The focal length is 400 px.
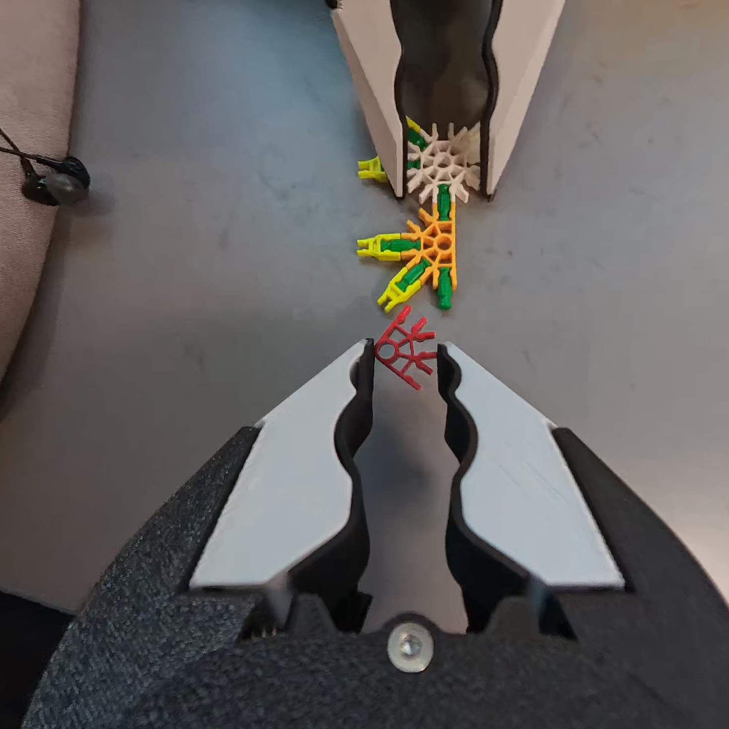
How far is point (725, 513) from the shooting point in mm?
140

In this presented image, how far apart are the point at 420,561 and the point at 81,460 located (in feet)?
0.506

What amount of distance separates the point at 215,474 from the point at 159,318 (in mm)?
134

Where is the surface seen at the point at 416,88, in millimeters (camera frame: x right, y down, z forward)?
(27, -129, 196)

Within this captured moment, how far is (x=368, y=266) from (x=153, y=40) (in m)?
0.161

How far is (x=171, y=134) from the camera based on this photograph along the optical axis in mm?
213

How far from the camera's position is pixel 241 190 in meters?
0.201

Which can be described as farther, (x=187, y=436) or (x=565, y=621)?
(x=187, y=436)

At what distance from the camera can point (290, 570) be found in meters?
0.064

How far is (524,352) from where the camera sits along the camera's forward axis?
0.165 metres

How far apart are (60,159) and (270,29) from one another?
11.7 centimetres

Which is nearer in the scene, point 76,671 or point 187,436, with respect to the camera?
point 76,671

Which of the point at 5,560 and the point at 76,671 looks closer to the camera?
the point at 76,671

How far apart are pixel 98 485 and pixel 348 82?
0.216 m

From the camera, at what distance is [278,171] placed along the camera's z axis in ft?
0.657

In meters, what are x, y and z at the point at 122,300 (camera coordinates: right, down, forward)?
(-0.109, -0.028, 0.201)

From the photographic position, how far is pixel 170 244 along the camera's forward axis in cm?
20.2

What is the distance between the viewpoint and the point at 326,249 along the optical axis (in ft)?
0.621

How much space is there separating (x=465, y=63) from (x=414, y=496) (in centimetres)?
20.1

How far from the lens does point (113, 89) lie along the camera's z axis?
0.730 feet

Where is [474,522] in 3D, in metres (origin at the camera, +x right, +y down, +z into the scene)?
(0.020, 0.029, 0.069)
